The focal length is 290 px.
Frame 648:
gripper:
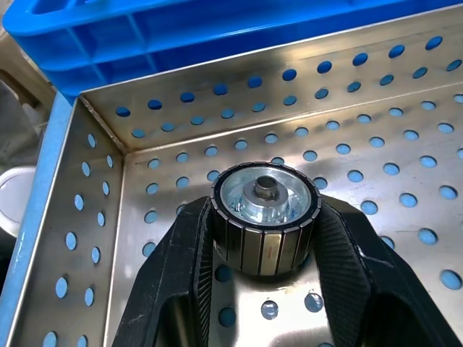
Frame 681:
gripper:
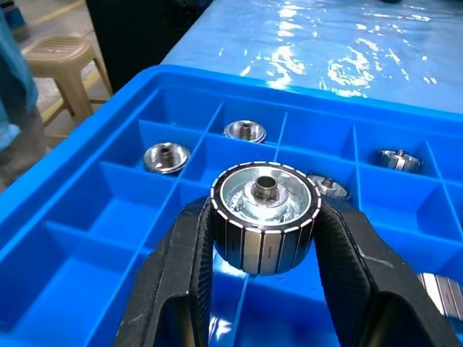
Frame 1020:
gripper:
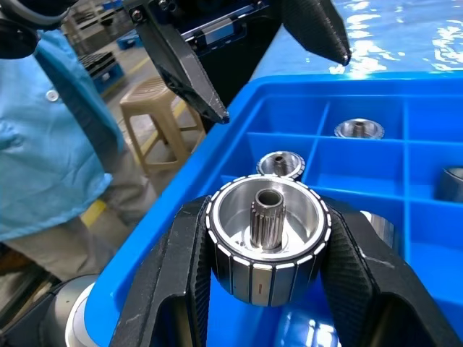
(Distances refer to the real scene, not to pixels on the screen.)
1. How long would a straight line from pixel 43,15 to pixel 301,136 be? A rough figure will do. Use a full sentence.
A straight line from pixel 43,15 to pixel 301,136 would be 9 inches long.
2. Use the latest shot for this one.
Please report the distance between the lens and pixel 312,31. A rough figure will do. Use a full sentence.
Along the camera's viewing axis, pixel 312,31 is 5 inches out.
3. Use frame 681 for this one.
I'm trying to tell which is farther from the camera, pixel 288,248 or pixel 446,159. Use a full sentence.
Out of pixel 288,248 and pixel 446,159, the one further from the camera is pixel 446,159.
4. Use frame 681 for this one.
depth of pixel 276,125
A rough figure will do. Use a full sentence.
Along the camera's viewing axis, pixel 276,125 is 10 inches out.
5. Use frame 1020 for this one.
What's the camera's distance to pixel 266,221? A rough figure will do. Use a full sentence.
Pixel 266,221 lies at roughly 3 inches from the camera.
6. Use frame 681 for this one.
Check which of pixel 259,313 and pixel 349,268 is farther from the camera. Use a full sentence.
When pixel 259,313 and pixel 349,268 are compared by camera distance, the farther is pixel 259,313.
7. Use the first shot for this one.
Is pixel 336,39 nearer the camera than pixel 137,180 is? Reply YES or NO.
YES
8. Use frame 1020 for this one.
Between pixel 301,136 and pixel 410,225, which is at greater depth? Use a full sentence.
As for pixel 301,136 and pixel 410,225, the farther away is pixel 301,136.
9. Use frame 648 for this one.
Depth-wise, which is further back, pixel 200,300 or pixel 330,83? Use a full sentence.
Comparing pixel 200,300 with pixel 330,83, the object at greater depth is pixel 330,83.
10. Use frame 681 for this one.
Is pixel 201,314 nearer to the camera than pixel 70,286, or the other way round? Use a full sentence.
Pixel 70,286 and pixel 201,314 differ in depth, and the closer of them is pixel 201,314.
